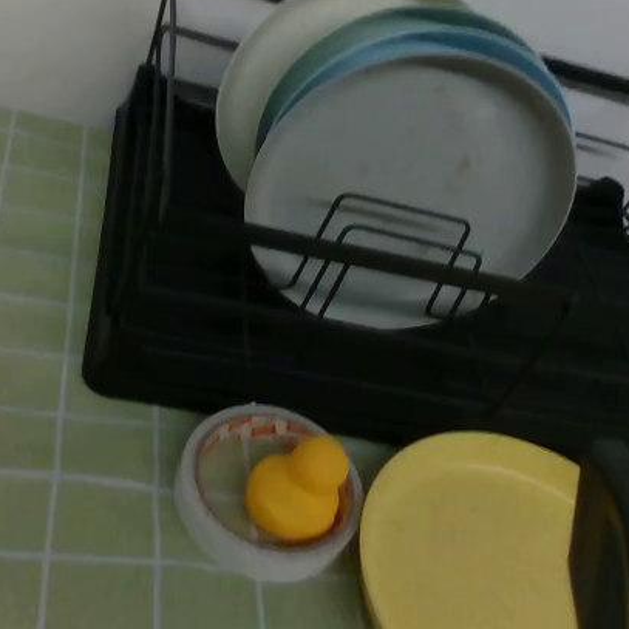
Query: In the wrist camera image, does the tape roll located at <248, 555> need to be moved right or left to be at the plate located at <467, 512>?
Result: right
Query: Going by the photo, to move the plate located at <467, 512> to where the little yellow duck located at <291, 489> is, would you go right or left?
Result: left
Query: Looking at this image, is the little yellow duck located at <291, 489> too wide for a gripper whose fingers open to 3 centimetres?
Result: yes
